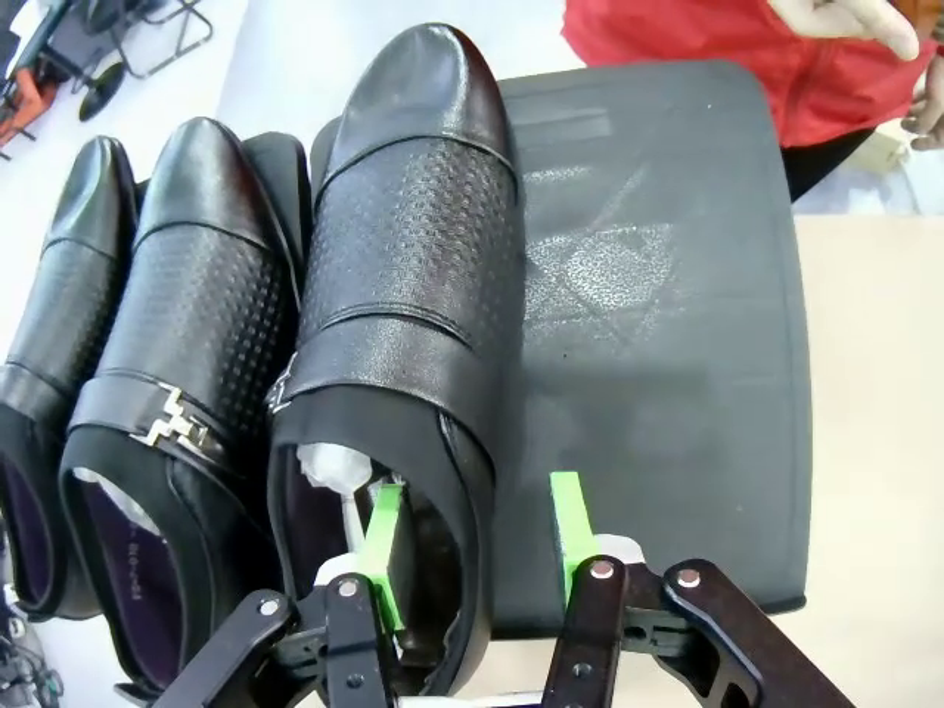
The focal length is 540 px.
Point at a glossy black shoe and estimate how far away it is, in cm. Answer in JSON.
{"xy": [407, 345], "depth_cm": 14.6}
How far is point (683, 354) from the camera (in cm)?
20.9
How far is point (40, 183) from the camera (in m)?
1.984
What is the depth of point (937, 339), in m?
0.253
